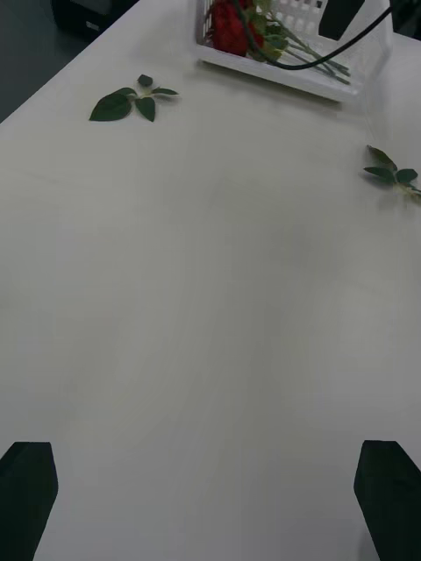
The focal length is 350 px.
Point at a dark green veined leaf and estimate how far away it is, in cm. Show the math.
Location: (114, 106)
Opposite edges: (95, 106), (131, 106)
Apparent size = 131 − 95 = 36 px
Actual size ≈ 5.7 cm
Distance = focal length × actual size ÷ apparent size = 350 × 5.7 ÷ 36 = 55.4 cm
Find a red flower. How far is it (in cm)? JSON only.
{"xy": [227, 31], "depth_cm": 67.4}
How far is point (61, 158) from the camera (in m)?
0.48
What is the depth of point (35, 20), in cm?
215.1
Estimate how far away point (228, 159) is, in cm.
54.0
